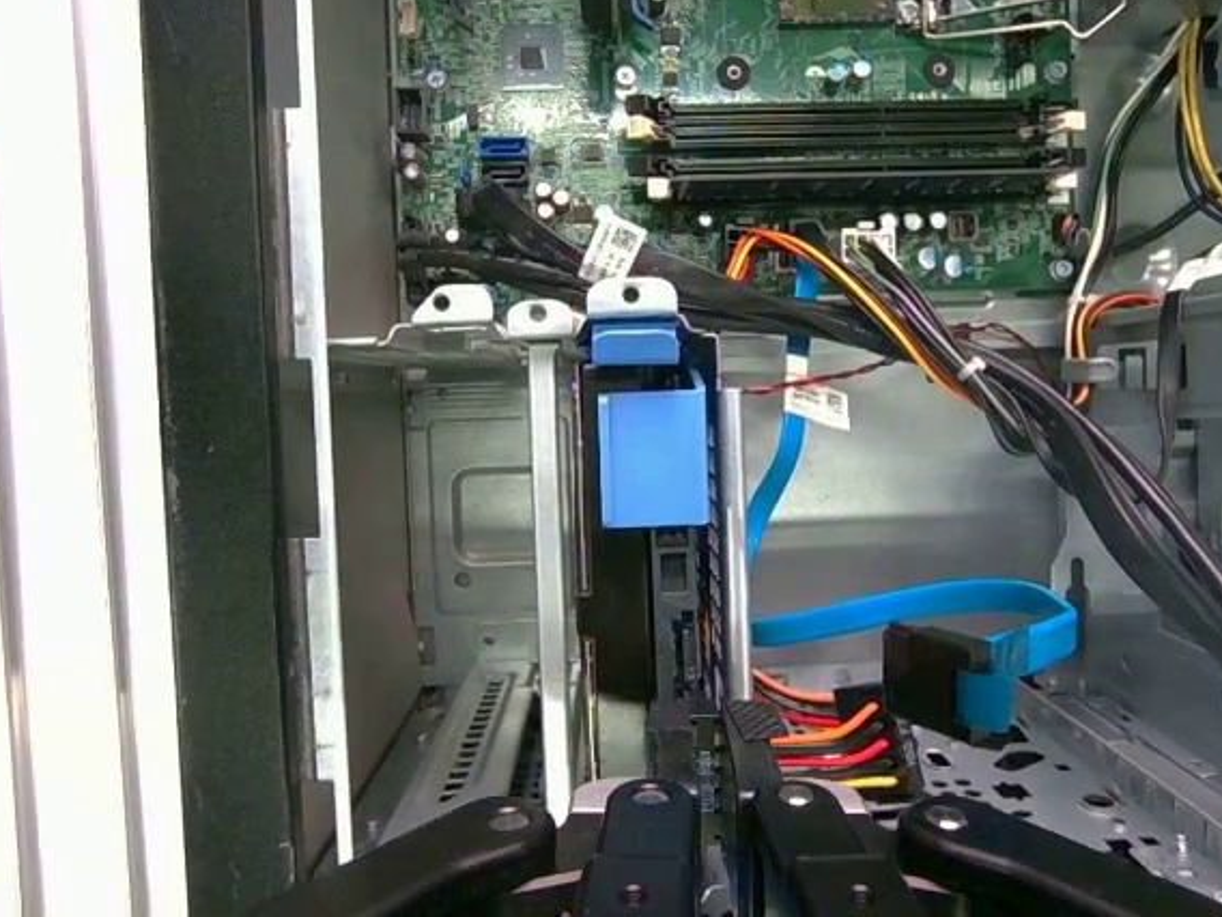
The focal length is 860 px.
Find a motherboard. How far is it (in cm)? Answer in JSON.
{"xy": [704, 61], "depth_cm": 30.5}
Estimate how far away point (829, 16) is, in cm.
30.6
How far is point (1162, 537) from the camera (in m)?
0.218
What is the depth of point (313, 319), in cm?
15.2
